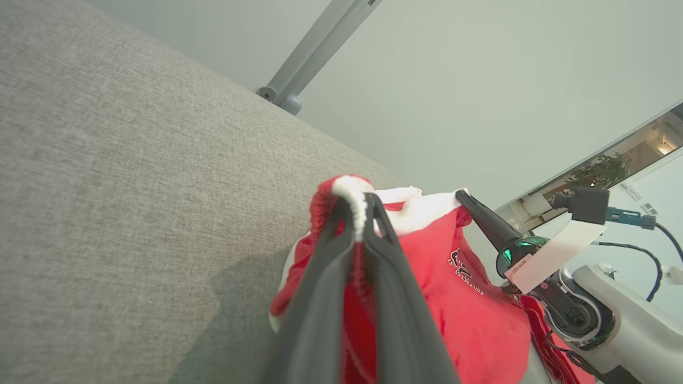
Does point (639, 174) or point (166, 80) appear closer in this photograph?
point (166, 80)

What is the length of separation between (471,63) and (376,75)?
21.6 centimetres

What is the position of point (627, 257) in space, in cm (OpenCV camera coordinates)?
(282.9, 65.6, 259.4)

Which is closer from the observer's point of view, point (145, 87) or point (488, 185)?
point (145, 87)

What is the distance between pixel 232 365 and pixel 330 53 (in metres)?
0.538

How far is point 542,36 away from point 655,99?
57.0cm

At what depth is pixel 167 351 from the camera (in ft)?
0.316

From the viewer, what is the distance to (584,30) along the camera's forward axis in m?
0.580

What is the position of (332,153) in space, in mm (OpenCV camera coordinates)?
(-8, -39, 285)

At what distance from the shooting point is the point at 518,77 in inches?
25.62

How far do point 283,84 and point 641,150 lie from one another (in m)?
4.347

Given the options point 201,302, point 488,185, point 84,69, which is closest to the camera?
point 201,302

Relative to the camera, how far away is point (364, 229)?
0.278 feet

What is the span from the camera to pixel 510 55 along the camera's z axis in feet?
1.972

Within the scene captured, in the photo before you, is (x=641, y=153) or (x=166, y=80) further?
(x=641, y=153)

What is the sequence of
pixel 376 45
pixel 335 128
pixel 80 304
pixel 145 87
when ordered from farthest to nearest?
1. pixel 335 128
2. pixel 376 45
3. pixel 145 87
4. pixel 80 304

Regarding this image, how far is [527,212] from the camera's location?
12.812ft

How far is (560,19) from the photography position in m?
0.550

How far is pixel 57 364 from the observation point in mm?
76

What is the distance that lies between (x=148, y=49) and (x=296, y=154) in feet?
0.399

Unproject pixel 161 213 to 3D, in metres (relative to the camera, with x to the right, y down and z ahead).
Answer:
(-0.078, 0.009, 0.123)

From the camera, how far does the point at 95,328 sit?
8.7 centimetres

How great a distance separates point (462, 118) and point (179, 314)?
76.1 centimetres
